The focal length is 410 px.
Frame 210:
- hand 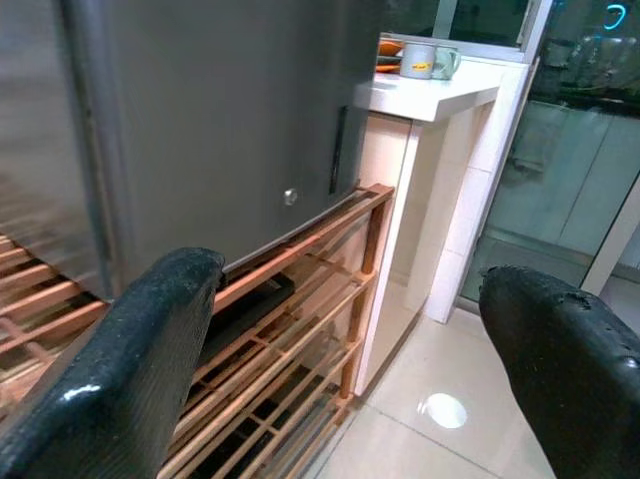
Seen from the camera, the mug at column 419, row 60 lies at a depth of 94 cm.
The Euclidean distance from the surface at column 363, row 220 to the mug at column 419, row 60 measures 46 cm.
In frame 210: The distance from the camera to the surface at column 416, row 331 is 127 cm.
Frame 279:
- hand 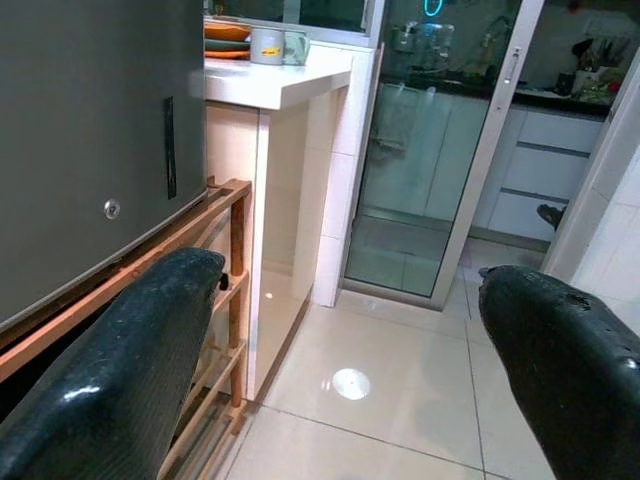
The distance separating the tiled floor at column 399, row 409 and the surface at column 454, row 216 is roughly 63 cm.
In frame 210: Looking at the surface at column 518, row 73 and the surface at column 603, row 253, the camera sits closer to the surface at column 518, row 73.
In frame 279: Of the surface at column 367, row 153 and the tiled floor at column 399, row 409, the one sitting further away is the surface at column 367, row 153.
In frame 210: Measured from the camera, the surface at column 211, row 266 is 9 cm away.
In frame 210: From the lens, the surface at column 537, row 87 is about 115 cm away.
